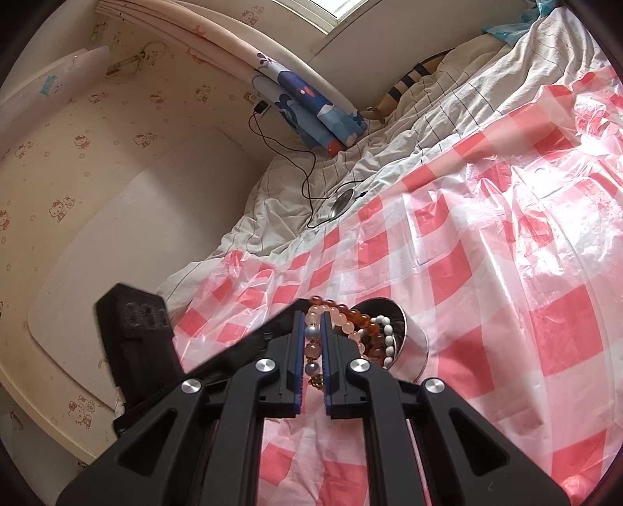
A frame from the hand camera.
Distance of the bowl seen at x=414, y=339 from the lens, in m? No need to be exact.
0.19 m

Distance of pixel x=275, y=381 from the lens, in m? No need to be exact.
0.07 m

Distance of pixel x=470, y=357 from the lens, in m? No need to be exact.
0.15 m

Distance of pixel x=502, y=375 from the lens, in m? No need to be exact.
0.11 m

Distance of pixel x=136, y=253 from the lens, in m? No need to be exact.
0.70 m

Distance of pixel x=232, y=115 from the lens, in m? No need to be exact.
1.04 m

